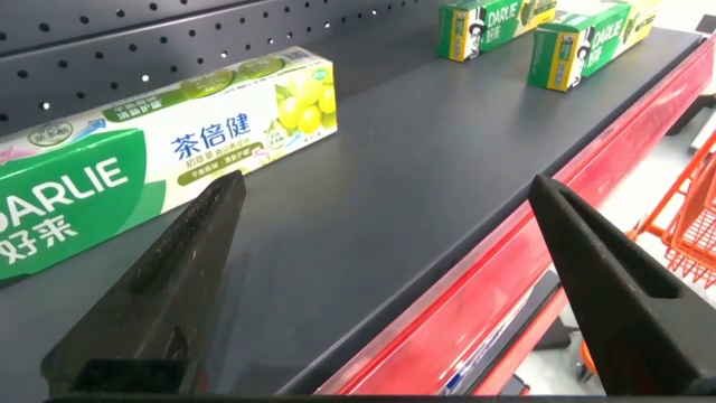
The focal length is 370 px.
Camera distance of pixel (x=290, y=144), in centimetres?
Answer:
24.3cm.
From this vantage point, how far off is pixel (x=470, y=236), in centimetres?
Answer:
18.9cm.
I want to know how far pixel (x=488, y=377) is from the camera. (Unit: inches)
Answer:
22.0in.
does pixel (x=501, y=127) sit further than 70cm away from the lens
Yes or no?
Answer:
No.
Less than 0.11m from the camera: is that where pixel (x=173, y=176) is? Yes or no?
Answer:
No.
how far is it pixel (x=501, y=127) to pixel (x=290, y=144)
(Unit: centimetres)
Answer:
15.1cm.
